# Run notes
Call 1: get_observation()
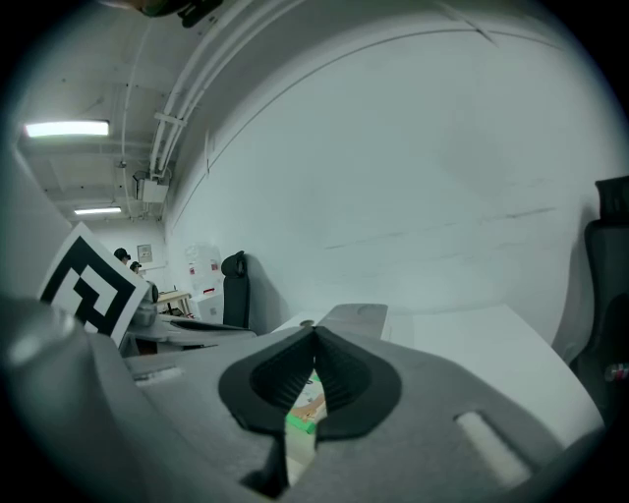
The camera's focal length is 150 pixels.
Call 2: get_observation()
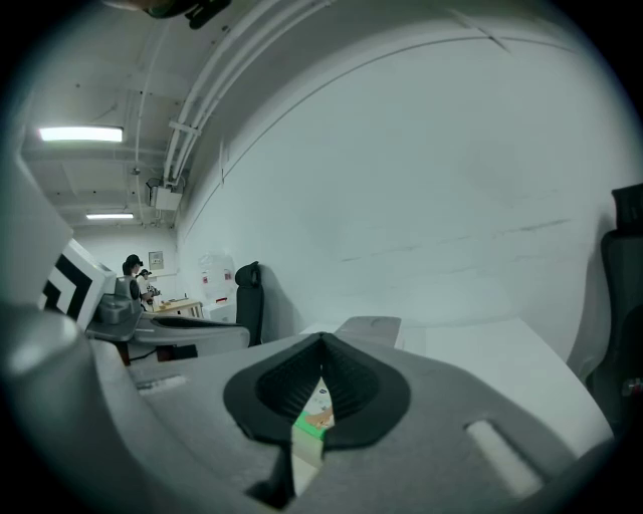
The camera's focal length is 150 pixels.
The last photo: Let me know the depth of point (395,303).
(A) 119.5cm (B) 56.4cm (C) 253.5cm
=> B
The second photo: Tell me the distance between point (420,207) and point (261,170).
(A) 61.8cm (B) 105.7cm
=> B
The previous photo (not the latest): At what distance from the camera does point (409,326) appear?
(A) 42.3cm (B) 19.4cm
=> A
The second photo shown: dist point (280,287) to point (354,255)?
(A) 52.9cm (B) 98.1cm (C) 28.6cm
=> A
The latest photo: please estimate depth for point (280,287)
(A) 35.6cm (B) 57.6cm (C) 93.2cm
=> C
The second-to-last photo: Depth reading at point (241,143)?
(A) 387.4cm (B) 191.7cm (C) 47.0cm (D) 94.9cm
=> D
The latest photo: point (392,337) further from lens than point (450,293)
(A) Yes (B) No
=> B
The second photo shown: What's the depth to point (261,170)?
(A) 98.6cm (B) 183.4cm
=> A
